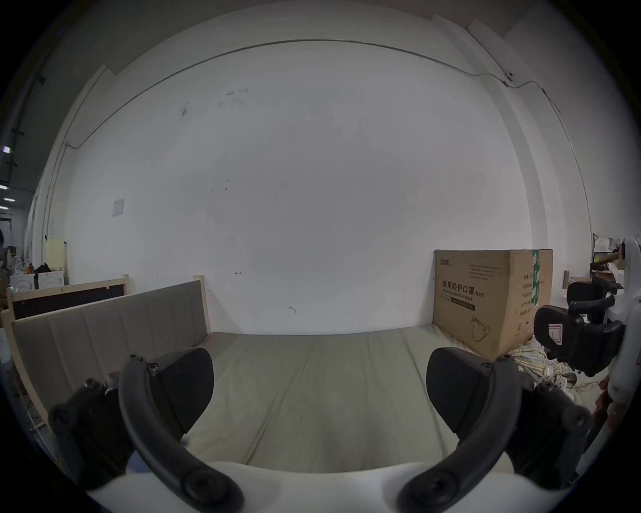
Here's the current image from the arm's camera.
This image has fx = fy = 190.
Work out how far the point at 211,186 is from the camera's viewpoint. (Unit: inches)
about 42.6 inches
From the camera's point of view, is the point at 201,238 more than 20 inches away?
yes
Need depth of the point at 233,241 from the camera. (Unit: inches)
about 43.0 inches
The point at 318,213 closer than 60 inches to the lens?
yes
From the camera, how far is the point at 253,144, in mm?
about 1078 millimeters
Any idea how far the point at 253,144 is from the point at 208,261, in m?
about 0.830 meters
